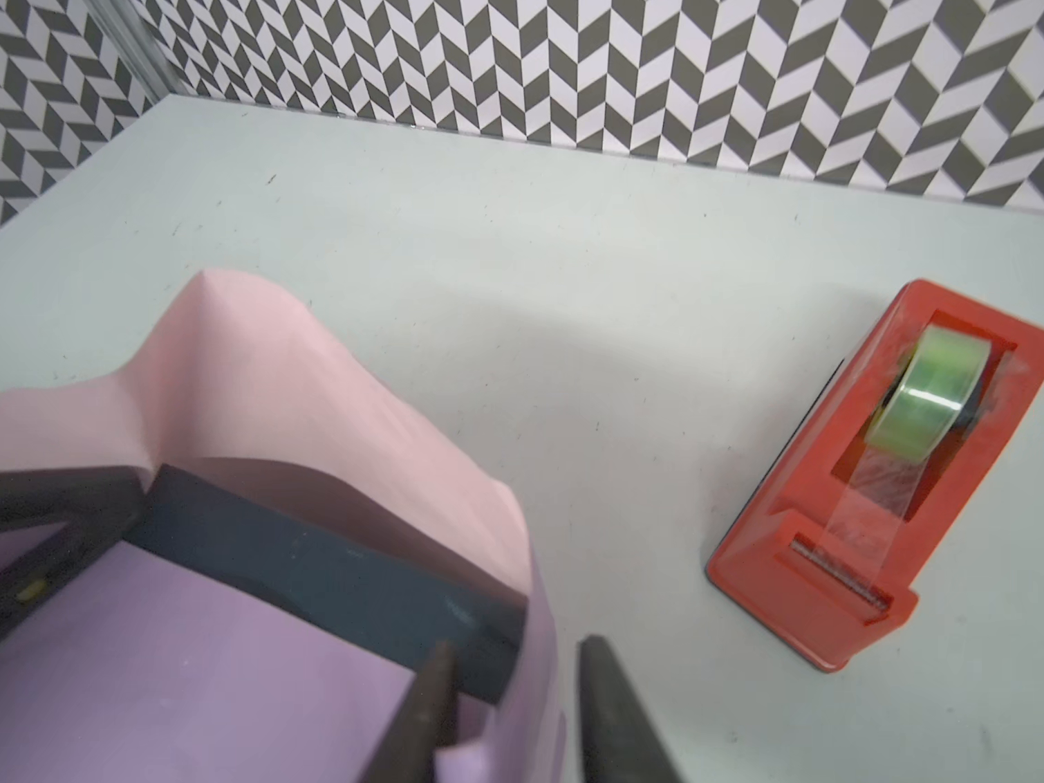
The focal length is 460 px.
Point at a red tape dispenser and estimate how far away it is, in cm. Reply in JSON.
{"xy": [907, 429], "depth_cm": 16.6}
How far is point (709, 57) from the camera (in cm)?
33.9
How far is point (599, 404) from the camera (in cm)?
27.7
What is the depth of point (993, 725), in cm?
17.9
